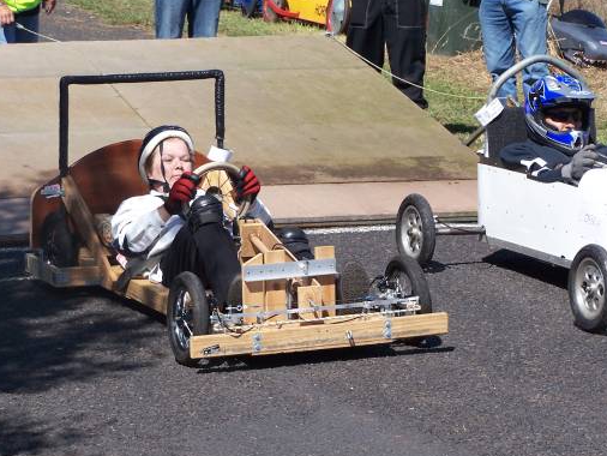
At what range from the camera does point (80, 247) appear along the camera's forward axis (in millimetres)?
7382

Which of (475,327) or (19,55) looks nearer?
(475,327)

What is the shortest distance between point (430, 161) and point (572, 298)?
362cm

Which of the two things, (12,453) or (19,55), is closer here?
(12,453)

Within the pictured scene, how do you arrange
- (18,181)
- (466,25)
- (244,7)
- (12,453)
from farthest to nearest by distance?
(244,7) > (466,25) > (18,181) > (12,453)

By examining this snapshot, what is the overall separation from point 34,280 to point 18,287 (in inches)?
5.2

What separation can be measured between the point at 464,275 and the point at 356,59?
460 cm

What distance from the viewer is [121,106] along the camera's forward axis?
35.5 feet

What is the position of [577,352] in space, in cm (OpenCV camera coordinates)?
(131, 59, 656)

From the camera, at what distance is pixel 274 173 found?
9894 mm

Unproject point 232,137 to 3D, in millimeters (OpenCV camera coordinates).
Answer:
(-533, -677, 10358)

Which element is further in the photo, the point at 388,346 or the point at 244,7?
the point at 244,7

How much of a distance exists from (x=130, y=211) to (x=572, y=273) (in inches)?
88.4

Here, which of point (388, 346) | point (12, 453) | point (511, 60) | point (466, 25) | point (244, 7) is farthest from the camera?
point (244, 7)

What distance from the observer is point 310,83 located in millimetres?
11671

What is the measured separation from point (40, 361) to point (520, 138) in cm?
340

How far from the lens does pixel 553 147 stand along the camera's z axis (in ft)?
26.4

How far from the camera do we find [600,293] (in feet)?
22.2

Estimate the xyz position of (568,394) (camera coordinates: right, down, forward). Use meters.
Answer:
(1.14, 0.72, 5.95)

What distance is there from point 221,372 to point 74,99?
526 cm

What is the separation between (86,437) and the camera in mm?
5351

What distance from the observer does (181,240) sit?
6561mm

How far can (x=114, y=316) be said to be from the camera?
23.1 feet
